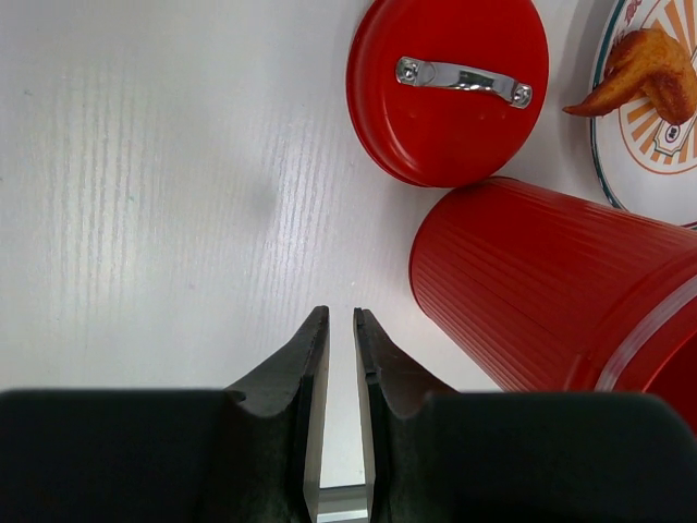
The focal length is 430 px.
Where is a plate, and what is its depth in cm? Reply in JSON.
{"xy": [645, 157], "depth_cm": 28.3}
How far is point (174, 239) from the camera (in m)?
0.216
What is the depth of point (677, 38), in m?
0.258
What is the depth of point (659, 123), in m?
0.277
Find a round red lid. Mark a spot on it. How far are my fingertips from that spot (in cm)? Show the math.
Where the fingertips would meet: pixel (344, 320), depth ~ 14.9 cm
Round red lid: pixel (433, 136), depth ~ 21.5 cm
Ahead = object depth - fingertip depth = 21.5 - 14.9 = 6.6 cm
Right of the fingertips ~ 4.4 cm
Down from the fingertips ~ -8.4 cm
Straight-line distance = sqrt(ahead**2 + right**2 + down**2) = sqrt(6.6**2 + 4.4**2 + (-8.4)**2) = 11.6 cm
